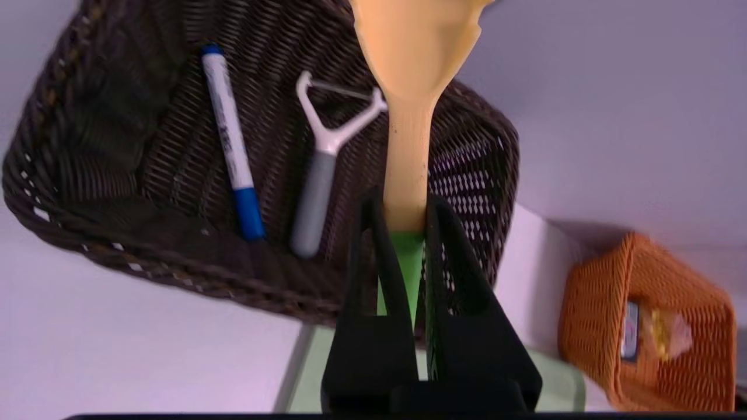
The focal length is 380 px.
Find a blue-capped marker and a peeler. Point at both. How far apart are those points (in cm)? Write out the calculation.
Blue-capped marker: at (231, 135), depth ≈ 28.6 cm
Peeler: at (317, 180), depth ≈ 30.0 cm
Offset in the image plane ≈ 7.2 cm
Depth offset = 30.0 − 28.6 = 1.4 cm
Total distance = √(offset in the image plane² + depth offset²) = √(7.2² + 1.4²) = 7.3 cm
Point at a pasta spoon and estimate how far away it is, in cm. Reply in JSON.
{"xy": [409, 135], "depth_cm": 11.5}
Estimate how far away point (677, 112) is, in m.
0.263
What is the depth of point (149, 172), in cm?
26.4
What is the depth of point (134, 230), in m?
0.198
